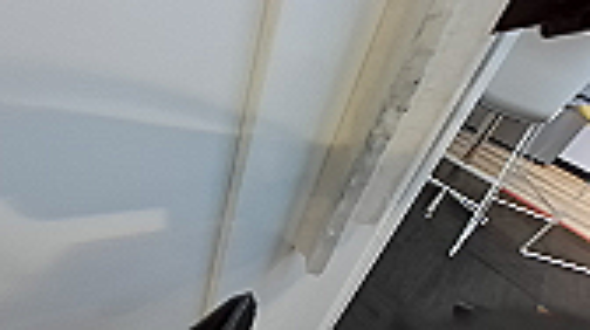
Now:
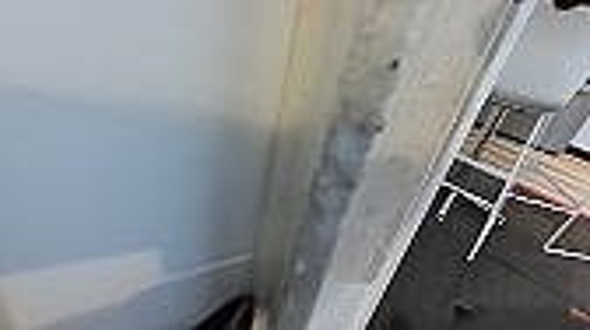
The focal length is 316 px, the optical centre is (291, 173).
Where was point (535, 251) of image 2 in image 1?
[512, 252]
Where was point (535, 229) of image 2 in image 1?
[515, 233]
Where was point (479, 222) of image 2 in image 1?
[462, 221]
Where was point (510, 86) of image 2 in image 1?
[503, 94]
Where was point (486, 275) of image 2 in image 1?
[464, 270]
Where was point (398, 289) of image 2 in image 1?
[382, 275]
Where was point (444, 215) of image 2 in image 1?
[432, 212]
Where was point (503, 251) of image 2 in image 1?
[484, 250]
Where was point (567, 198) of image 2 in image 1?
[548, 207]
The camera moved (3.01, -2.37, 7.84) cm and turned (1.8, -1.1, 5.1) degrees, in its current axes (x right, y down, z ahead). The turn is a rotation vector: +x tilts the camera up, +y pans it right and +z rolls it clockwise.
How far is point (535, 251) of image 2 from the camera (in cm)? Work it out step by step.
Match in image 1: (512, 252)
Lens distortion: small
With the camera's turn undone = (512, 252) rotated by (-1.8, 1.1, -5.1) degrees = (530, 243)
Parallax in y = 243 - 251 = -8 px, too small to triangulate
Depth: about 168.2 cm
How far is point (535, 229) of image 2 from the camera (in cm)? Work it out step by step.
Match in image 1: (515, 233)
Lens distortion: small
With the camera's turn undone = (515, 233) rotated by (-1.8, 1.1, -5.1) degrees = (531, 223)
Parallax in y = 223 - 229 = -6 px, too small to triangulate
Depth: about 183.7 cm
